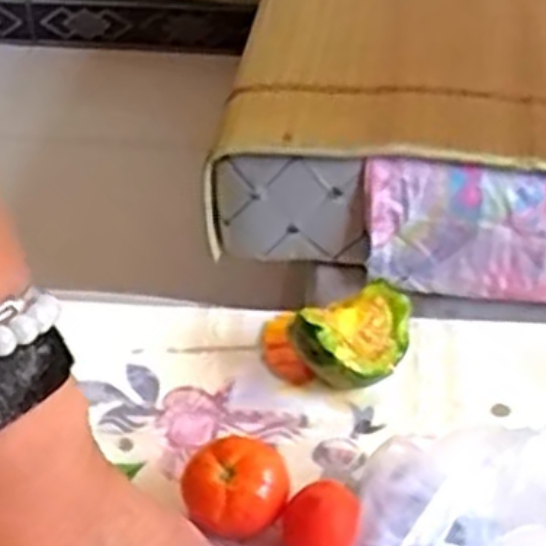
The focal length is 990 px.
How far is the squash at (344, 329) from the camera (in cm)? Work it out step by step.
Edge pixels: (290, 333), (410, 333)
Real size ~ 7.7 cm
Size in pixels = 410 - 290 = 120 px
Distance = focal length * real size / size in pixels = 990 * 7.7 / 120 = 63.5 cm
